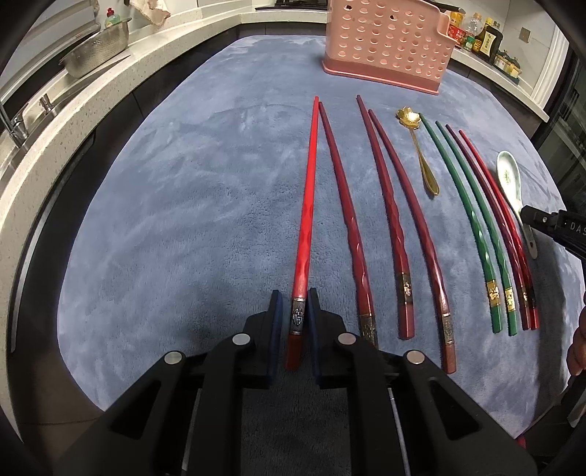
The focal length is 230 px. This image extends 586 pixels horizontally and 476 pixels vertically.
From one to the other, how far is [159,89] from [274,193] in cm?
35.7

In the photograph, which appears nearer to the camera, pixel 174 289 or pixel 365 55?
pixel 174 289

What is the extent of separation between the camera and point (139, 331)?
0.11 meters

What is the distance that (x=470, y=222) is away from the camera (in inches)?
5.67

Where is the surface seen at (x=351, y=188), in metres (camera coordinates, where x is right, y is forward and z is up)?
(0.041, 0.155, 0.036)

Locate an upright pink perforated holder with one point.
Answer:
(388,44)

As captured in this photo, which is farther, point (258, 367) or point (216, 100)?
point (216, 100)

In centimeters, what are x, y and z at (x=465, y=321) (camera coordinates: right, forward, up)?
(11.5, 11.1, -5.6)

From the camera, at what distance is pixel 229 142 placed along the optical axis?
17.8 centimetres

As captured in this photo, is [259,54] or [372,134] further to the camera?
[259,54]

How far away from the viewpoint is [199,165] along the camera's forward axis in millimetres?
166

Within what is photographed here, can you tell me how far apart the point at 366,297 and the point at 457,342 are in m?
0.07

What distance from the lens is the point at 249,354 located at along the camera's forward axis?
69 millimetres

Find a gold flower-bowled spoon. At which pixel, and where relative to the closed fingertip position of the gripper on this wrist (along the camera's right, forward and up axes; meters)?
(421, 153), offset (0.119, 0.044, 0.113)

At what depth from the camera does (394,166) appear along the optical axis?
16.5cm

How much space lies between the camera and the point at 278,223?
0.14 m

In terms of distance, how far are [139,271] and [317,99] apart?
9.11 inches

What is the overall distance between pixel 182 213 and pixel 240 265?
0.198ft

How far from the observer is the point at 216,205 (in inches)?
5.82
